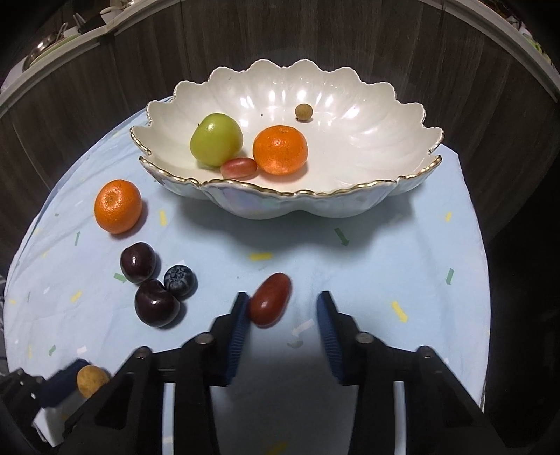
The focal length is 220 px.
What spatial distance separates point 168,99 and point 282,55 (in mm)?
260

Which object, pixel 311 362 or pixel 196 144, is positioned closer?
pixel 311 362

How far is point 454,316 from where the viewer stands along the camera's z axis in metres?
0.11

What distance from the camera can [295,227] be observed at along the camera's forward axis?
0.16 meters

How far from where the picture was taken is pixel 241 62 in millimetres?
379

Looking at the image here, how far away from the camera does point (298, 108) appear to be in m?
0.23

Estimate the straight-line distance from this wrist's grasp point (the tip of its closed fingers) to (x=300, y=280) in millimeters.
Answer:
16

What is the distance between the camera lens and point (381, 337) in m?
0.11

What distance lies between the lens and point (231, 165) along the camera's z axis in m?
0.17

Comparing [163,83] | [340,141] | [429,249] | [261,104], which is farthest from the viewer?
[163,83]

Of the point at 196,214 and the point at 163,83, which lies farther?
the point at 163,83

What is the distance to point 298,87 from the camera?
0.798ft

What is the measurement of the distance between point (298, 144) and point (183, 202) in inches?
4.23

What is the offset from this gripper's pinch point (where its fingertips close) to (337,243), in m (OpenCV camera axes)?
(0.037, -0.035, 0.019)

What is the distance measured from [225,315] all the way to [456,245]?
184 mm

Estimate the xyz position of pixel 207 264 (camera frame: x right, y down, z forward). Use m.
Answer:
(-0.051, 0.016, 0.140)

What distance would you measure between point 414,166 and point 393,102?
0.13 m

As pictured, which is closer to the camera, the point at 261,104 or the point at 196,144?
the point at 196,144

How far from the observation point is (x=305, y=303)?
0.411ft

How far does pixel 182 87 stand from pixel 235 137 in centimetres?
13.0

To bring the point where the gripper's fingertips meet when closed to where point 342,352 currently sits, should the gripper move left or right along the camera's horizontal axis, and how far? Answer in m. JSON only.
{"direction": "right", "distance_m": 0.022}

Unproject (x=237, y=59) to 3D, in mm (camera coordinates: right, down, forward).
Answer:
(-110, -438, 375)

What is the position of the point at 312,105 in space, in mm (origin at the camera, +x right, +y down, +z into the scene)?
(39, -182, 246)

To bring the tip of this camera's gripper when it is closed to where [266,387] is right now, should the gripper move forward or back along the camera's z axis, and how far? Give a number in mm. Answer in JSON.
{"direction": "back", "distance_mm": 31}

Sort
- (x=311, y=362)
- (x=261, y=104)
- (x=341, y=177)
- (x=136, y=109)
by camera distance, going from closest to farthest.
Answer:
(x=311, y=362) → (x=341, y=177) → (x=261, y=104) → (x=136, y=109)

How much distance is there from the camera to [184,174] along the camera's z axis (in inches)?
6.08

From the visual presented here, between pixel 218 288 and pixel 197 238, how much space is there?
1.75 inches
